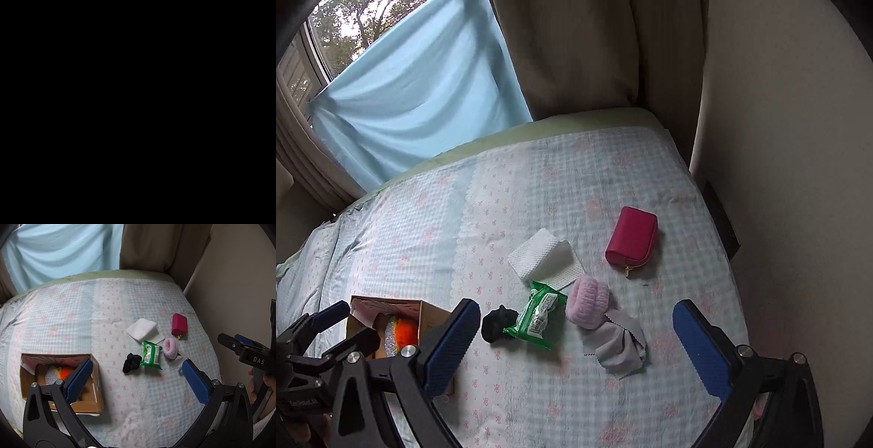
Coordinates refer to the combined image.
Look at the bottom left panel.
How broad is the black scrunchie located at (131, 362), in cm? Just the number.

5.5

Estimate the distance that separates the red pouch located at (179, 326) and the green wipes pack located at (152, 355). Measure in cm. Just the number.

20.1

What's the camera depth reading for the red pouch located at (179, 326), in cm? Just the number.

46.5

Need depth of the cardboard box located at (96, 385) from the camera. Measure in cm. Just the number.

25.8

